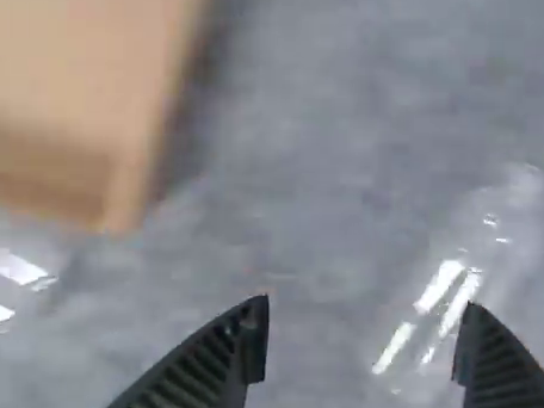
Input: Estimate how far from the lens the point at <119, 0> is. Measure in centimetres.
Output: 24.1
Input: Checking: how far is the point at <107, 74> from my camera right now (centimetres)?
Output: 24.2
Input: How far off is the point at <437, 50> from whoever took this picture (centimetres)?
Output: 23.5
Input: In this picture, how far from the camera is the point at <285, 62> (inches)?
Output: 9.2
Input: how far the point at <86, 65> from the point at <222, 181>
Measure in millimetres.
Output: 75
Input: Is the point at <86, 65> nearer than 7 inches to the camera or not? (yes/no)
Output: No
